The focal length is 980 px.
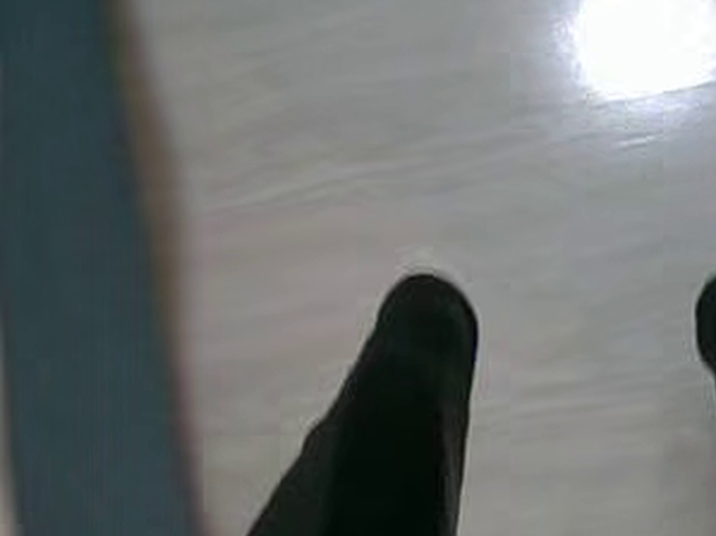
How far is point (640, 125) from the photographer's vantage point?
1.991 ft

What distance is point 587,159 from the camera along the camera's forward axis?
0.62 metres

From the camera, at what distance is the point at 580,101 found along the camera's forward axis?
2.035 ft

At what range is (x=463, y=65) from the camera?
0.65 m

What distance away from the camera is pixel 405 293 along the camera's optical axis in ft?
0.33

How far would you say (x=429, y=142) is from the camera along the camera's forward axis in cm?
65.8

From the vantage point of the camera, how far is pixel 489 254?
64.7 cm

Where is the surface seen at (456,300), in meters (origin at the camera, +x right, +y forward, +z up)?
(0.010, 0.102, -0.003)

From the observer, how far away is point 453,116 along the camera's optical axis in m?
0.65

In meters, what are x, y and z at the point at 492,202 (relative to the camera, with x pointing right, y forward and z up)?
(0.088, 0.645, 0.043)

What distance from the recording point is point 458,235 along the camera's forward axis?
654 mm
